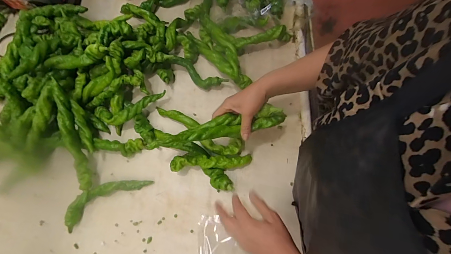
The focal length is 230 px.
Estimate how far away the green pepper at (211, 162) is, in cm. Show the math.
Endpoints: (170, 163), (251, 160)
Real span ≈ 20.3 cm
Span in pixels = √((251 - 170)² + (163 - 160)²) = 81 px
Depth = focal length × real span / span in pixels = 230 × 20.3 / 81 = 57.6 cm
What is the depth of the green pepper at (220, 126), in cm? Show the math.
Endpoints: (155, 141), (285, 115)
Real span ≈ 27.6 cm
Span in pixels = √((285 - 155)² + (141 - 115)²) = 133 px
Depth = focal length × real span / span in pixels = 230 × 27.6 / 133 = 47.7 cm
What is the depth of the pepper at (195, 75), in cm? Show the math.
Endpoints: (163, 56), (220, 83)
Real span ≈ 17.8 cm
Span in pixels = √((220 - 163)² + (83 - 56)²) = 63 px
Depth = focal length × real span / span in pixels = 230 × 17.8 / 63 = 65.0 cm
